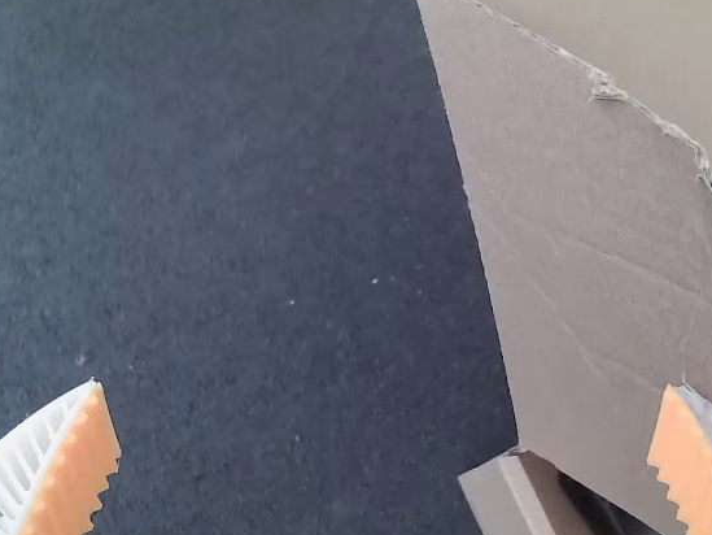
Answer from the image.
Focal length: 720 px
Seen from the camera, pixel (287, 49) lies at a depth of 339 millimeters.
The image puts pixel (31, 344) at a depth of 283 millimeters.
The depth of pixel (269, 87) is 331 millimeters.
The camera's distance to pixel (64, 186) comes out to 312 millimeters.
